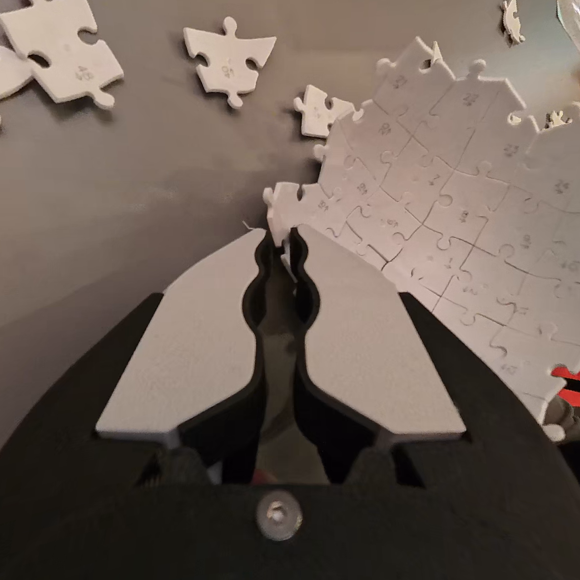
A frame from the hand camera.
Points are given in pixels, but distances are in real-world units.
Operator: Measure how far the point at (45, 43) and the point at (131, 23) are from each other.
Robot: 31 mm
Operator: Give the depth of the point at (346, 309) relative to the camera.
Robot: 90 mm
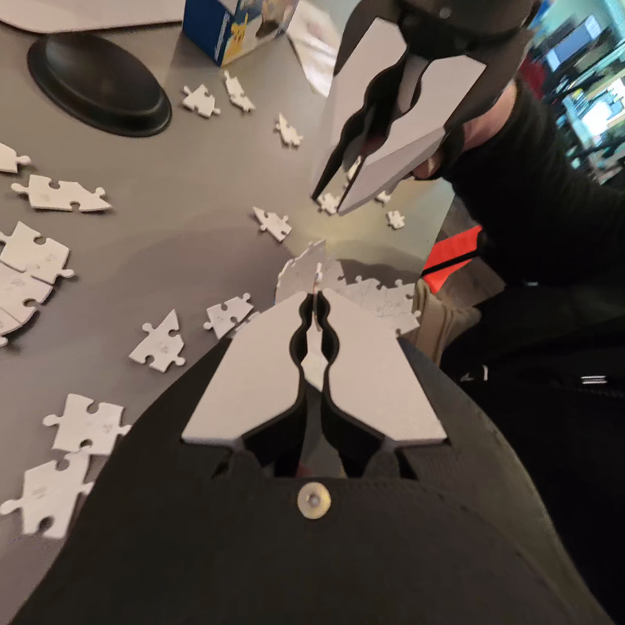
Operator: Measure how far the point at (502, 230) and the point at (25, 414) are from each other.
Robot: 434 mm
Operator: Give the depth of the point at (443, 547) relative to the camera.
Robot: 43 mm
